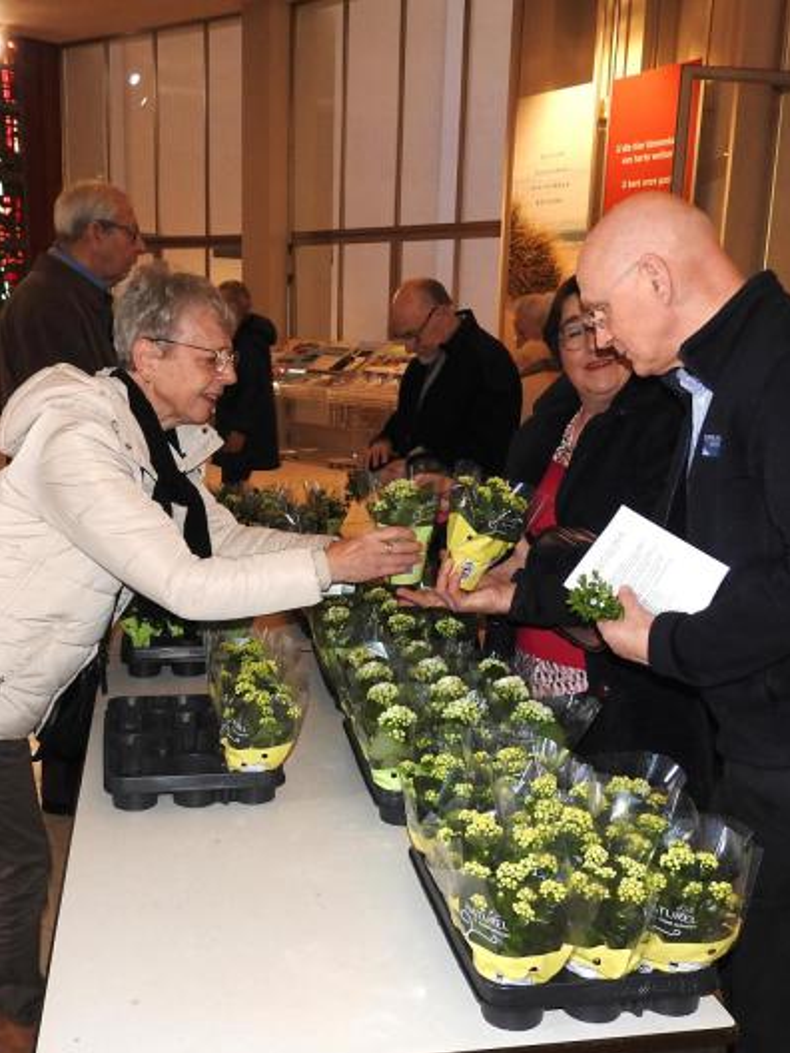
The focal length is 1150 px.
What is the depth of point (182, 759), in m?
1.98
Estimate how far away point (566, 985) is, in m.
1.42
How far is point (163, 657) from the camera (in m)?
2.77
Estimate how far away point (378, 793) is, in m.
1.92
